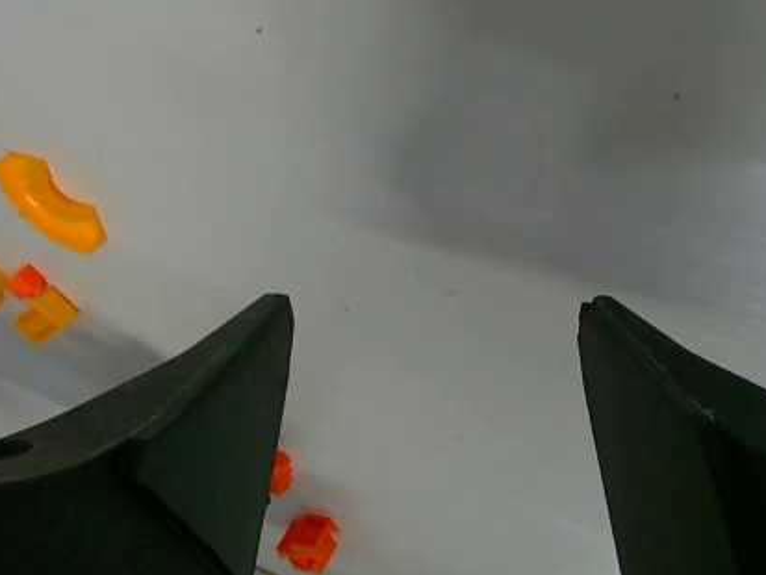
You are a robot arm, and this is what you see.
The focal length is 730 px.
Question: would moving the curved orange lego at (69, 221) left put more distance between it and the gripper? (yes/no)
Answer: Yes

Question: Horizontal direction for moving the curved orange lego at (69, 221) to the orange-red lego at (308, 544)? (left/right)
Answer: Right

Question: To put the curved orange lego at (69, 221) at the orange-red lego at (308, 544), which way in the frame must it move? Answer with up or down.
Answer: Down

